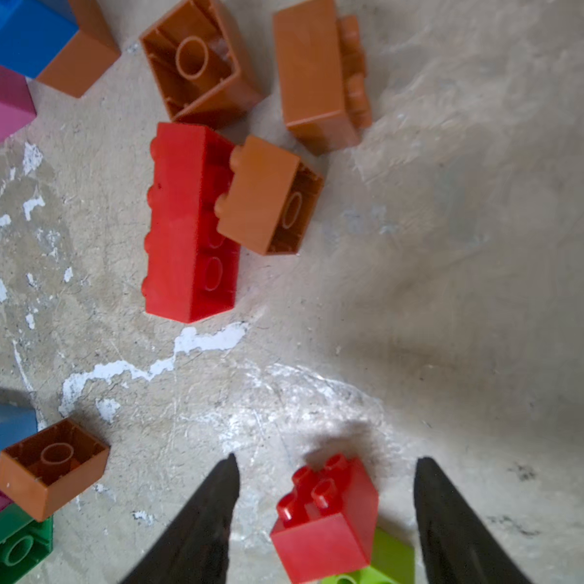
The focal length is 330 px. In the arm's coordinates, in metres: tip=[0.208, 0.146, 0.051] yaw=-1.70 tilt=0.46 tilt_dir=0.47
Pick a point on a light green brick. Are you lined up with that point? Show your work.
Light green brick: pixel (391, 556)
Where the gripper would land: (353, 410)
Gap right in the image ≈ 0.018 m
Gap up in the image ≈ -0.052 m
Image right, in the arm's axes = (cos(yaw), sin(yaw)) = (cos(-1.70), sin(-1.70)) = (-0.129, -0.992)
Image up, in the arm's axes = (-sin(yaw), cos(yaw)) = (0.992, -0.129)
Move = gap right · image right + gap up · image up = 0.018 · (-0.129, -0.992) + (-0.052) · (0.992, -0.129) = (-0.054, -0.011) m
Goal = tip + move = (0.208, 0.146) + (-0.054, -0.011) = (0.154, 0.135) m
Length of the move = √((-0.054)² + (-0.011)²) = 0.055 m
Lined up (within 0.02 m)? 0.055 ≥ 0.02, so no
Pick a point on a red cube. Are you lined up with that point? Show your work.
Red cube: pixel (325, 521)
Where the gripper would land: (353, 410)
Gap right in the image ≈ -0.003 m
Gap up in the image ≈ -0.025 m
Image right, in the arm's axes = (cos(yaw), sin(yaw)) = (cos(-1.70), sin(-1.70)) = (-0.129, -0.992)
Image up, in the arm's axes = (-sin(yaw), cos(yaw)) = (0.992, -0.129)
Move = gap right · image right + gap up · image up = -0.003 · (-0.129, -0.992) + (-0.025) · (0.992, -0.129) = (-0.024, 0.006) m
Goal = tip + move = (0.208, 0.146) + (-0.024, 0.006) = (0.184, 0.152) m
Length of the move = √((-0.024)² + 0.006²) = 0.025 m
Lined up (within 0.02 m)? 0.025 ≥ 0.02, so no
